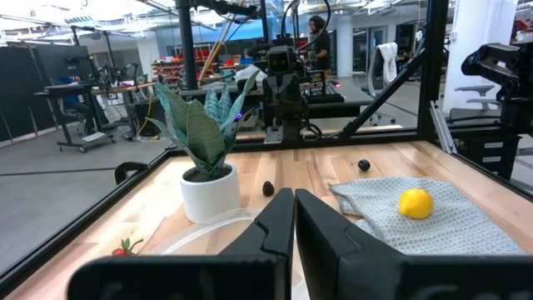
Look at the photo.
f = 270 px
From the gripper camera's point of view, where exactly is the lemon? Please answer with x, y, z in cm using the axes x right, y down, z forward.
(20.3, 6.4, 37.2)
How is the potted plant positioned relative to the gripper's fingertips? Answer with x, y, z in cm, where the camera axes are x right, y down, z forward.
(-10.0, -5.8, 26.9)
